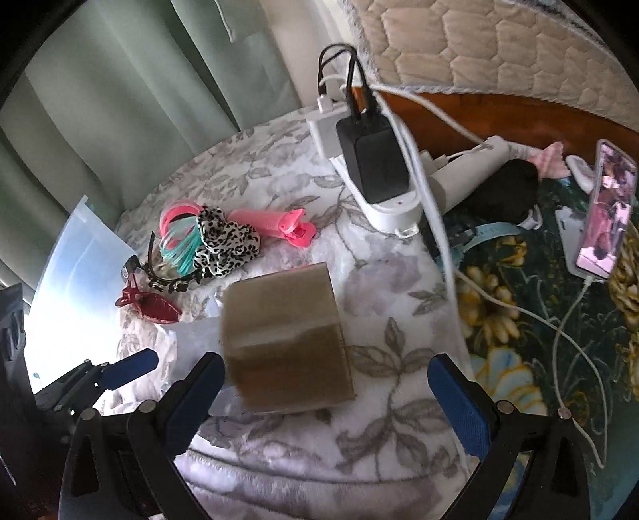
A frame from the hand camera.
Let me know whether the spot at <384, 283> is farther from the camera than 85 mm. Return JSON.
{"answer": true}

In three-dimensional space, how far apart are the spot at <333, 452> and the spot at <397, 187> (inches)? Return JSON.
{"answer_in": 7.9}

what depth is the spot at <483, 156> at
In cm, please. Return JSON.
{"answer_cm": 23.3}

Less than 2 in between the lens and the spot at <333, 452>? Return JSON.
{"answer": false}

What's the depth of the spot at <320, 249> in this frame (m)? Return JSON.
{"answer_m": 0.223}

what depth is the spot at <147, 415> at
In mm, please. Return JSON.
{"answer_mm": 56}

